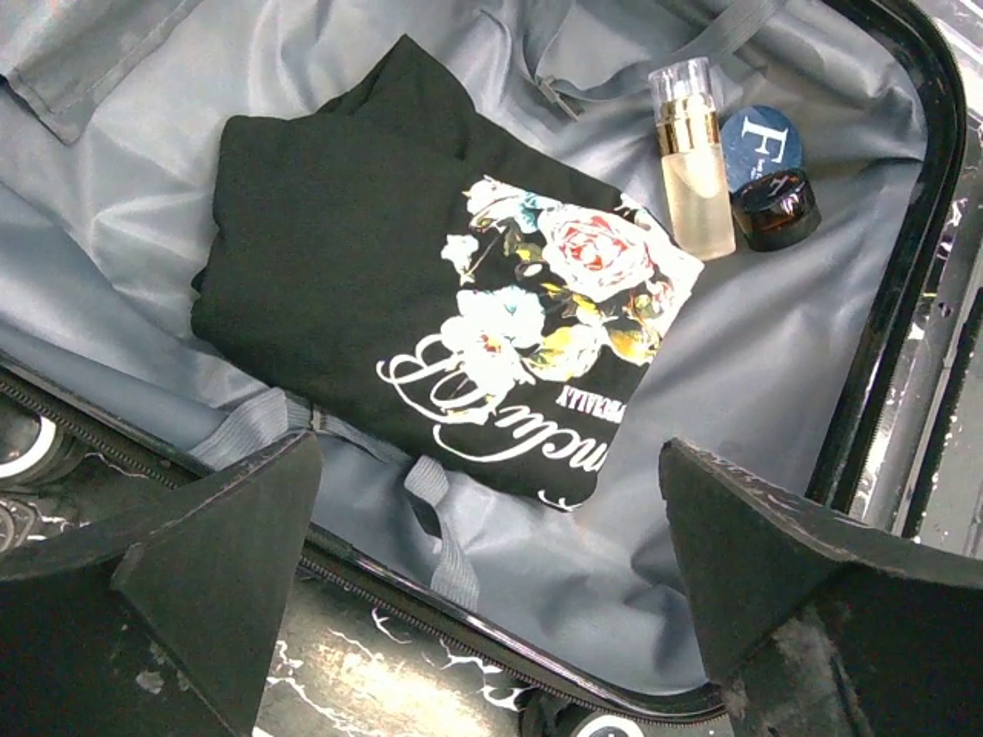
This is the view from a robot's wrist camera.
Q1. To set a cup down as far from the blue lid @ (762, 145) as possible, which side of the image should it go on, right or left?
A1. left

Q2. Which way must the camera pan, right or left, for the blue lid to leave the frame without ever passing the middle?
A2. left

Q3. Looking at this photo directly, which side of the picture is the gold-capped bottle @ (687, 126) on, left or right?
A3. right

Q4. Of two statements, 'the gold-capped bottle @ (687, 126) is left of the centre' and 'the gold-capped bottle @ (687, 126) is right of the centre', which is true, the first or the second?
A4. the second

